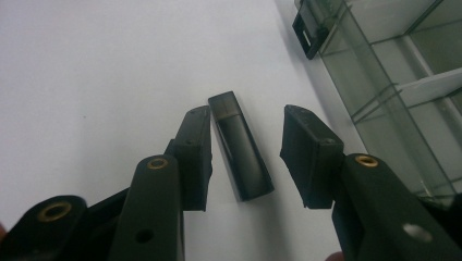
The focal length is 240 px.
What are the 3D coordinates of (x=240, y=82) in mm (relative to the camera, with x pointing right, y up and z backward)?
(6, 30, -148)

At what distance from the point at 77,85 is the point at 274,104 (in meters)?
0.12

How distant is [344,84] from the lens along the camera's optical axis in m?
0.13

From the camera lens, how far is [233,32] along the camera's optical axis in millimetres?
160

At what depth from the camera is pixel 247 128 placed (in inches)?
5.10

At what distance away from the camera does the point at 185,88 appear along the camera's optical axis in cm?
14.6

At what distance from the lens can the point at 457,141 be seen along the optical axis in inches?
5.30

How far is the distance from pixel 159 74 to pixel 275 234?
115 millimetres

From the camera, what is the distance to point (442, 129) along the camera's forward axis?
5.40 inches

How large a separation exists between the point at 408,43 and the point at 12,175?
0.25 metres

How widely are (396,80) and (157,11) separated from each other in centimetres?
16.5

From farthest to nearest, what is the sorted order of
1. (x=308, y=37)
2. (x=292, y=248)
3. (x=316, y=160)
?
(x=308, y=37), (x=292, y=248), (x=316, y=160)

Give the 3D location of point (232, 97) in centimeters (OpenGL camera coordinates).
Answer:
(0.1, 1.9, -13.5)

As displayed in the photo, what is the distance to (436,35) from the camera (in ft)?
0.46

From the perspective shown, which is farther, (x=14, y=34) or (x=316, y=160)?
(x=14, y=34)

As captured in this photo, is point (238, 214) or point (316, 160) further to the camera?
point (238, 214)

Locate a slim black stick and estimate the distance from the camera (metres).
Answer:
(240, 147), 0.126 metres

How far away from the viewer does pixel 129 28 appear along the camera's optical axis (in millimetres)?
161
